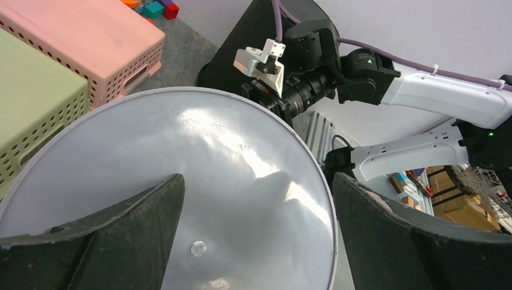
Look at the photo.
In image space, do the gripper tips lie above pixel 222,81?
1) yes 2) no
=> 2
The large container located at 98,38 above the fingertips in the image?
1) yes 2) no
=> 1
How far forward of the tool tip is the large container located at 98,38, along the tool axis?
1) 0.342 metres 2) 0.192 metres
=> 1
